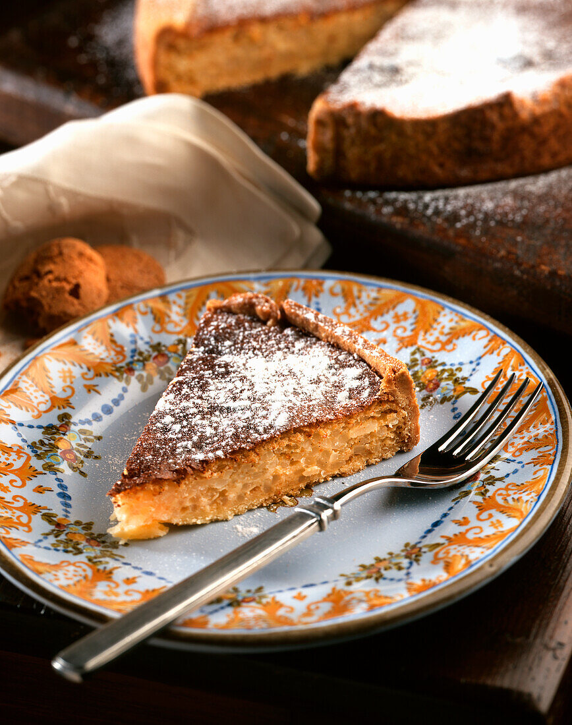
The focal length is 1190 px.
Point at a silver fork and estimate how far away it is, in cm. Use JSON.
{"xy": [302, 524], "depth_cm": 35.4}
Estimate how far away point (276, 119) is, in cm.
60.7
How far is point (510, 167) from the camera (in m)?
0.54
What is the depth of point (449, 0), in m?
0.66
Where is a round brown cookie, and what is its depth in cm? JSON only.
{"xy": [130, 270], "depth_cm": 51.1}
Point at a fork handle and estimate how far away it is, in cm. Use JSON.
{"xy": [193, 592], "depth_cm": 32.9}
